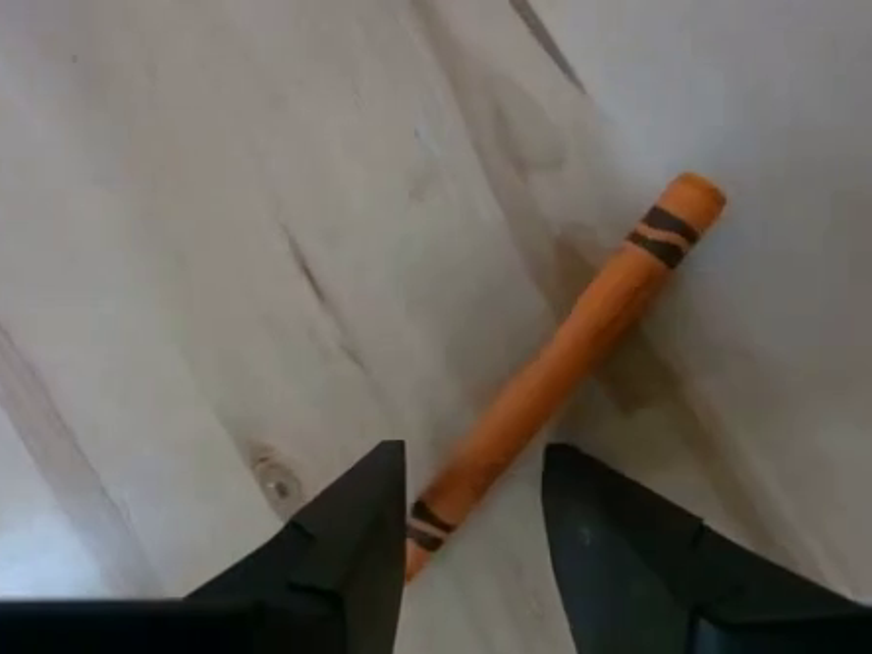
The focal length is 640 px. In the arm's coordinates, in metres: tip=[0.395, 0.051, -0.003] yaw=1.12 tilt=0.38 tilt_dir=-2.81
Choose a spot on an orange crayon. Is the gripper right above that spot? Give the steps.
Orange crayon: at (560, 368)
Going straight down, the gripper lands at: (479, 470)
Error right in the image ≈ 0.014 m
Error up in the image ≈ 0.018 m
Image right, in the arm's axes = (cos(yaw), sin(yaw)) = (cos(1.12), sin(1.12)) = (0.436, 0.900)
Image up, in the arm's axes = (-sin(yaw), cos(yaw)) = (-0.900, 0.436)
Move = error right × image right + error up × image up = 0.014 × (0.436, 0.900) + 0.018 × (-0.900, 0.436) = (-0.010, 0.020) m
Goal = tip + move = (0.395, 0.051) + (-0.010, 0.020) = (0.385, 0.071) m
Length of the move = √((-0.010)² + 0.020²) = 0.022 m
Lined up (within 0.02 m)? 0.022 ≥ 0.02, so no
